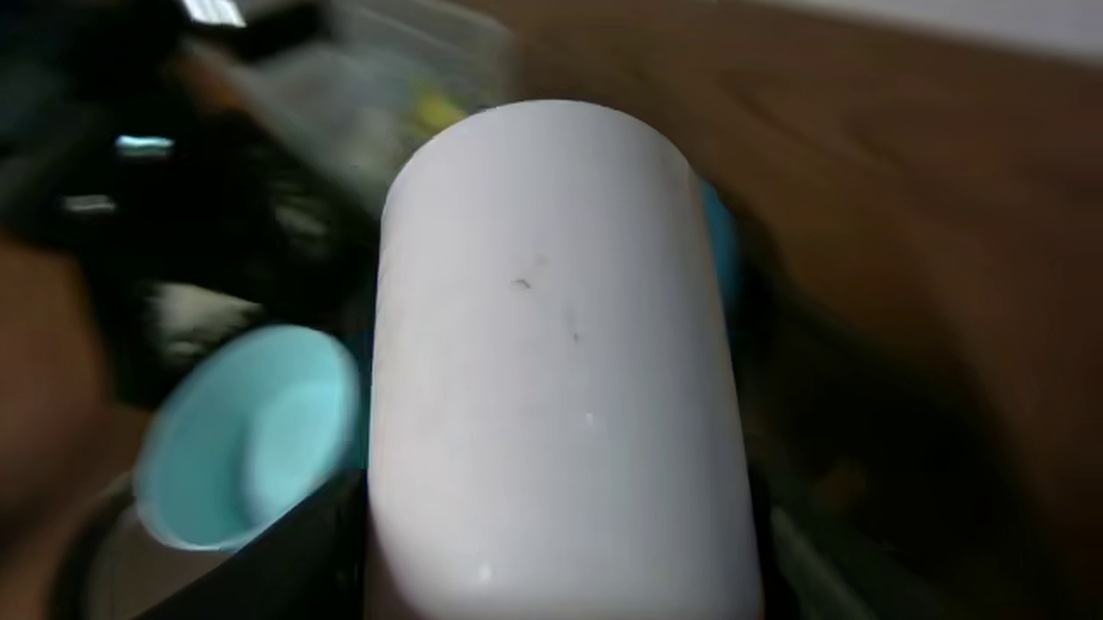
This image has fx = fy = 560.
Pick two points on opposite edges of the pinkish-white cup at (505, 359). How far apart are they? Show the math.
True size ≈ 5.9 cm
Edges: (374, 359), (729, 359)
Size in the image = 729 - 374 = 355 px
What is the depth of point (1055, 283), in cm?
26.2
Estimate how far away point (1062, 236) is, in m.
0.273
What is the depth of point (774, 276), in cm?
30.3
